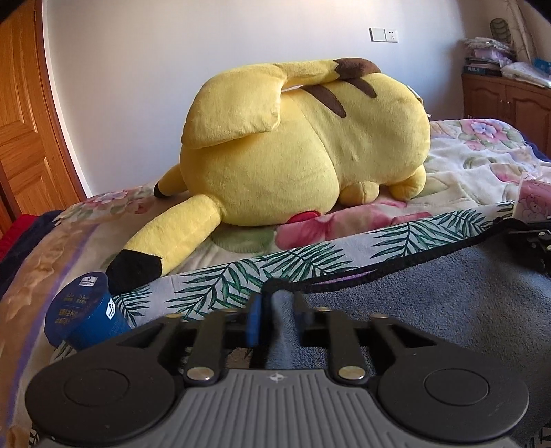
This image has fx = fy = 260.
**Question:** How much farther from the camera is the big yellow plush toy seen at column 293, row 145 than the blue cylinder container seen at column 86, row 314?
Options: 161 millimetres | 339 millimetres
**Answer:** 161 millimetres

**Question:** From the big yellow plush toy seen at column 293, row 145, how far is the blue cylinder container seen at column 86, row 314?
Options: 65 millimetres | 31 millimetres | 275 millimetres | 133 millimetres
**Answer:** 275 millimetres

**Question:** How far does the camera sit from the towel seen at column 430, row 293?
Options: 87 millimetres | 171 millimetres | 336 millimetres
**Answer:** 171 millimetres

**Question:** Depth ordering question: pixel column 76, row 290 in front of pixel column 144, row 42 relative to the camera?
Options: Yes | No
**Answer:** Yes

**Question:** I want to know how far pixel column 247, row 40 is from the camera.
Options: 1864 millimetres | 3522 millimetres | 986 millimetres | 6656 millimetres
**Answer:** 986 millimetres

